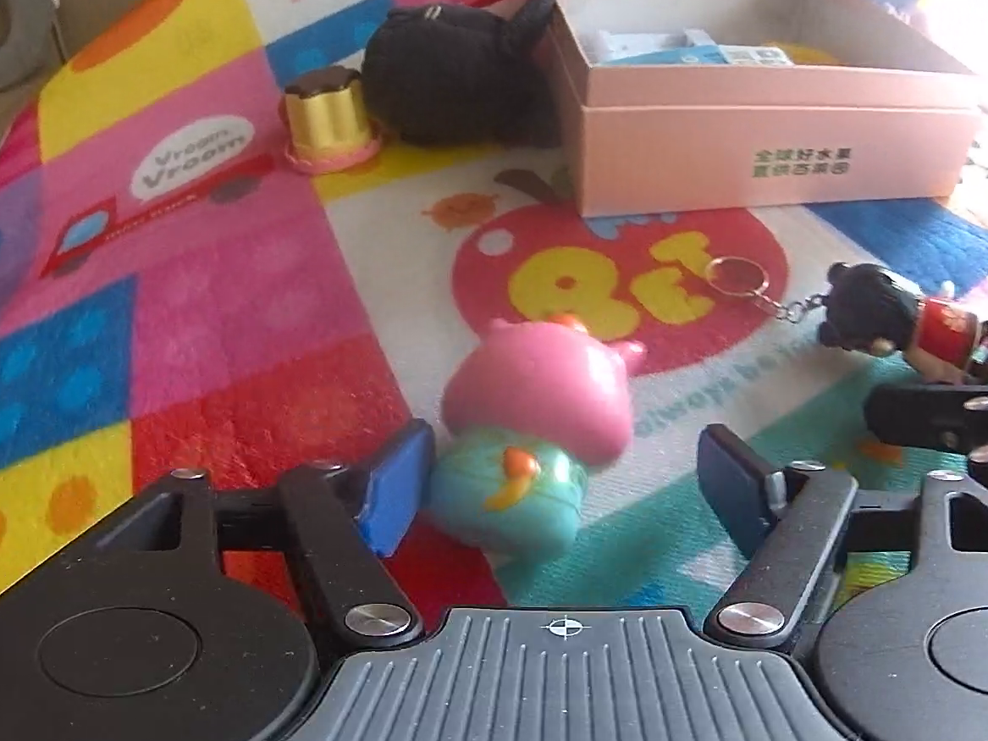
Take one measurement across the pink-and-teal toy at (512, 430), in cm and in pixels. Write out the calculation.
Real span: about 4.6 cm
Opposite edges: (443, 418), (624, 450)
Apparent span = sqrt((624 - 443)^2 + (450 - 418)^2) = 184 px
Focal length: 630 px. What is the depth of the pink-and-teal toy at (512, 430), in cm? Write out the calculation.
Distance from the camera = focal length * real span / apparent span = 630 * 4.6 / 184 = 15.8 cm
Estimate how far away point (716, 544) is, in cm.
15.3
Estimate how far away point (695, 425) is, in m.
0.185
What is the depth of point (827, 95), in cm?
24.3
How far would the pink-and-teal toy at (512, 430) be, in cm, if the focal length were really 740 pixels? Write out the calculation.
Distance from the camera = focal length * real span / apparent span = 740 * 4.6 / 184 = 18.5 cm
